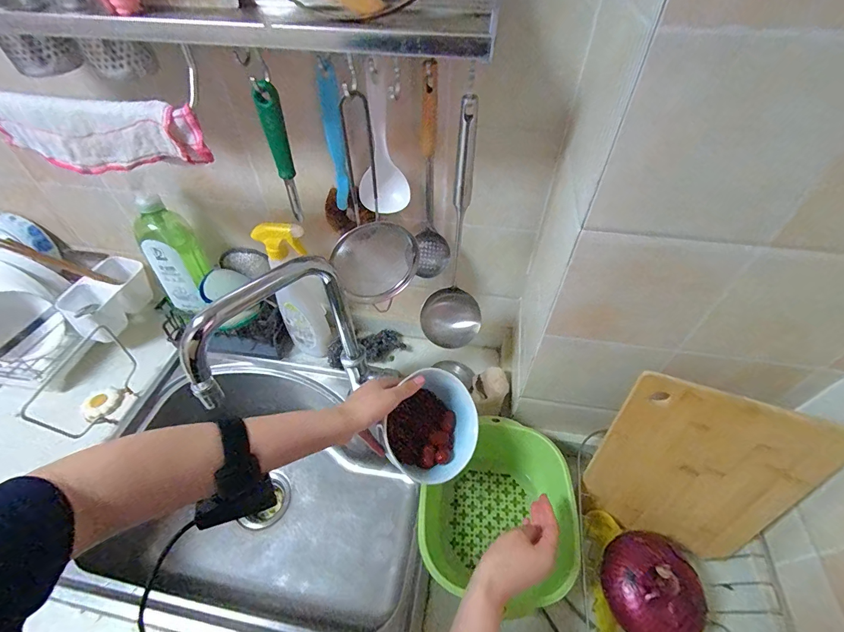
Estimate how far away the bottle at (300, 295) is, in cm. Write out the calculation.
Opposite edges: (271, 222), (324, 357)
Actual size across the view ~ 25.9 cm
Size in the image = sqrt((324 - 271)**2 + (357 - 222)**2) = 145 px
Focal length ~ 390 px
Depth = focal length * actual size / size in the image = 390 * 25.9 / 145 = 69.7 cm
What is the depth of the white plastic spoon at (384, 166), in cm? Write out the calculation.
Opposite edges: (373, 60), (373, 211)
Actual size across the view ~ 19.6 cm
Size in the image = 211 - 60 = 151 px
Depth = focal length * actual size / size in the image = 390 * 19.6 / 151 = 50.6 cm
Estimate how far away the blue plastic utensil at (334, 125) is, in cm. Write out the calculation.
Opposite edges: (323, 57), (344, 210)
Actual size across the view ~ 20.3 cm
Size in the image = sqrt((344 - 323)**2 + (210 - 57)**2) = 154 px
Depth = focal length * actual size / size in the image = 390 * 20.3 / 154 = 51.4 cm
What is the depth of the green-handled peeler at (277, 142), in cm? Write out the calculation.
Opposite edges: (265, 78), (298, 222)
Actual size across the view ~ 17.7 cm
Size in the image = sqrt((298 - 265)**2 + (222 - 78)**2) = 148 px
Depth = focal length * actual size / size in the image = 390 * 17.7 / 148 = 46.6 cm
